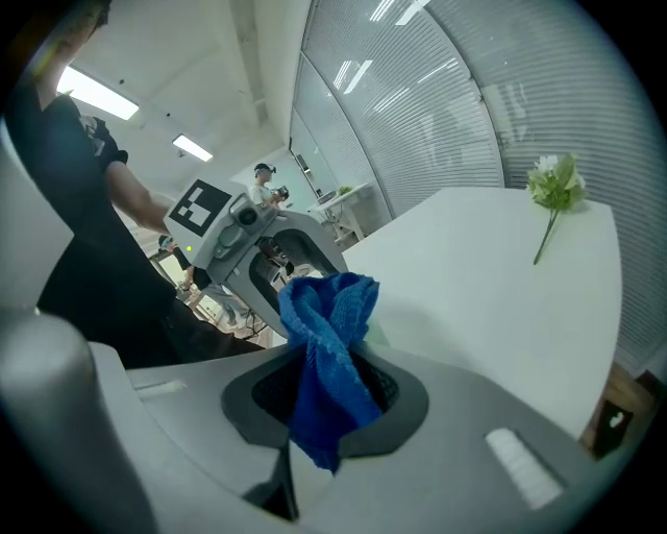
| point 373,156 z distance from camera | 1.237 metres. |
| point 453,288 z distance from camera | 0.208 metres. |
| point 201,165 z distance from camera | 2.548 metres. |
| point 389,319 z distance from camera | 0.232 metres. |
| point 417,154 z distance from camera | 0.845 metres. |
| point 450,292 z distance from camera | 0.206 metres. |
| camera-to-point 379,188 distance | 1.468 metres. |
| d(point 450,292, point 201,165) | 4.415 metres. |
